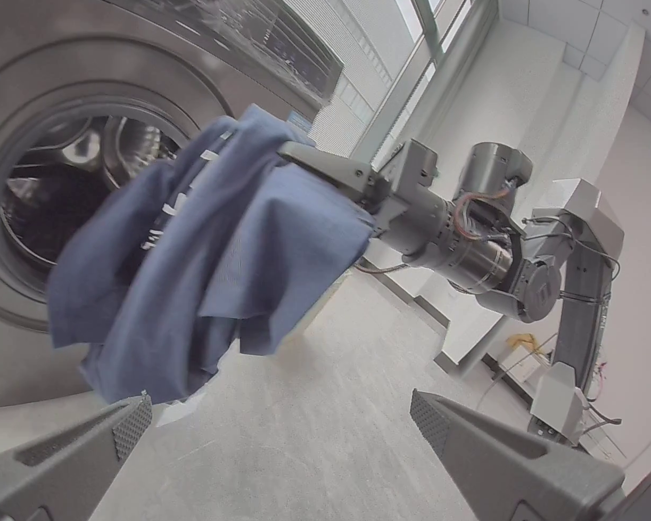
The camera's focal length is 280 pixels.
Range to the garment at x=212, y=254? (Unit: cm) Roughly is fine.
19
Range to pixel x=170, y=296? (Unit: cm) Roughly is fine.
19
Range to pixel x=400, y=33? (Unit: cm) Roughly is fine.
159
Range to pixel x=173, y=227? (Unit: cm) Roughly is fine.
18
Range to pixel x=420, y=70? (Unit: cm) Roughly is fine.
184
